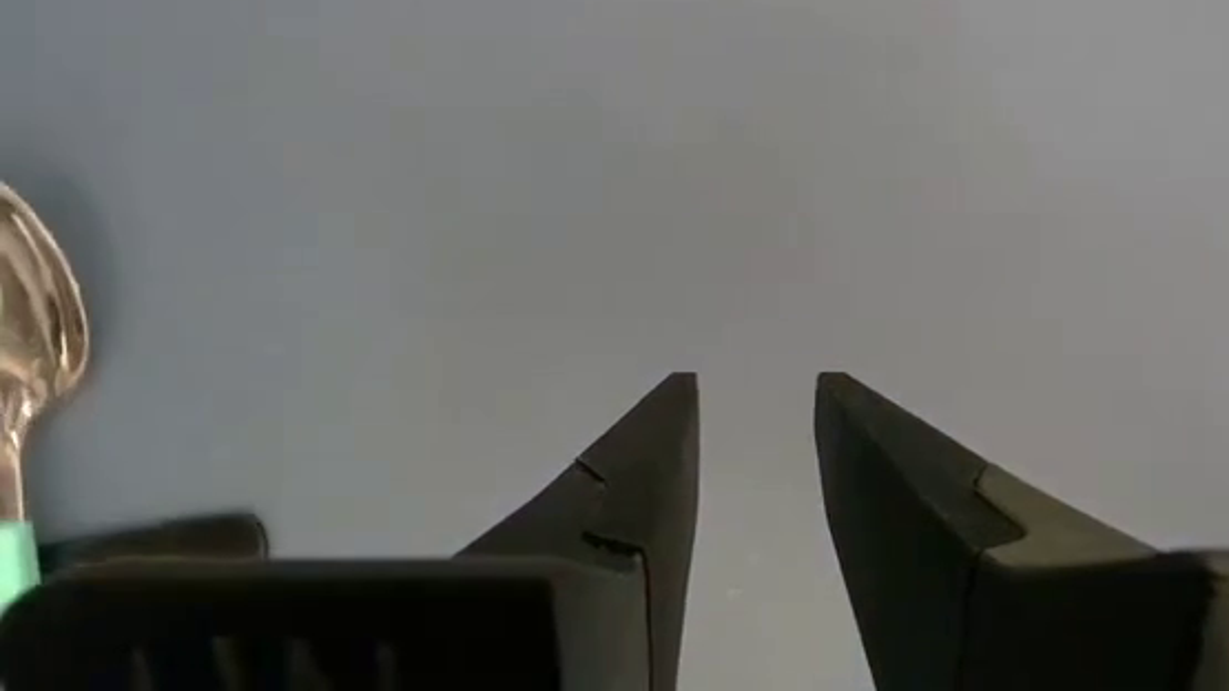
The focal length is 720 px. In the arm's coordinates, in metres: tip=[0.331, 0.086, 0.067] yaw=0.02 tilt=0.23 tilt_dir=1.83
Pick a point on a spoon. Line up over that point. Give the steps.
Spoon: at (40, 304)
Where the gripper would land: (767, 327)
Gap right in the image ≈ -0.159 m
Gap up in the image ≈ 0.008 m
Image right, in the arm's axes = (cos(yaw), sin(yaw)) = (cos(0.02), sin(0.02)) = (1.000, 0.020)
Image up, in the arm's axes = (-sin(yaw), cos(yaw)) = (-0.020, 1.000)
Move = gap right × image right + gap up × image up = -0.159 × (1.000, 0.020) + 0.008 × (-0.020, 1.000) = (-0.159, 0.005) m
New position = tip + move = (0.331, 0.086) + (-0.159, 0.005) = (0.172, 0.091) m
Distance to move = √((-0.159)² + 0.005²) = 0.159 m
Lined up before moving (within 0.02 m)? 0.159 ≥ 0.02, so no
